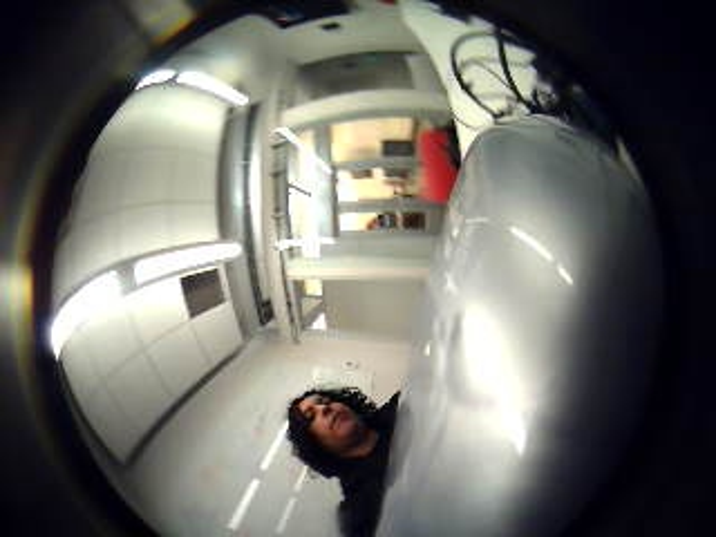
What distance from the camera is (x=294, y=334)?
2.11m
